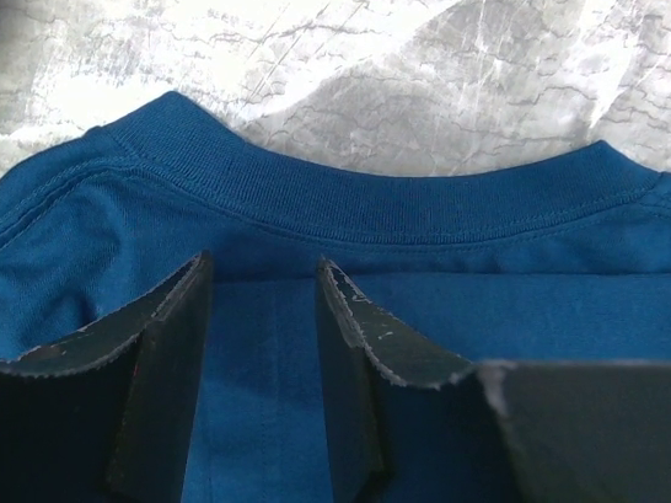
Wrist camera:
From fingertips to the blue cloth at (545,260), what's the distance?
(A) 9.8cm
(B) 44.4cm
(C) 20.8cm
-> (A)
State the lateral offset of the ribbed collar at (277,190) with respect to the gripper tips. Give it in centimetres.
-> 0.4cm to the right
